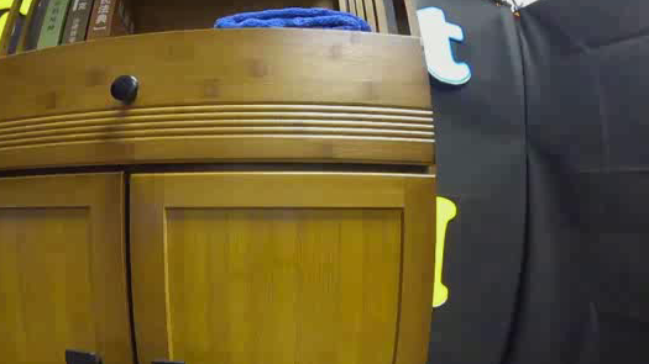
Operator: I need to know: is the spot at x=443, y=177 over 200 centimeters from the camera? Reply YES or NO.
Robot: NO.
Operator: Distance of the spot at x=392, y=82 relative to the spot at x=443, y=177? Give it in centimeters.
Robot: Looks like 71.4 centimeters.
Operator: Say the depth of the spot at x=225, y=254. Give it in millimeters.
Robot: It's roughly 317 millimeters from the lens.
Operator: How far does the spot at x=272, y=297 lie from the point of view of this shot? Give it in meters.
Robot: I'd say 0.320 meters.
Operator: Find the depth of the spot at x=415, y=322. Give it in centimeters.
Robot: The depth is 33.6 centimeters.
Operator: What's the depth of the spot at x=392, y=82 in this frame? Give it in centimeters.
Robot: About 37.4 centimeters from the camera.
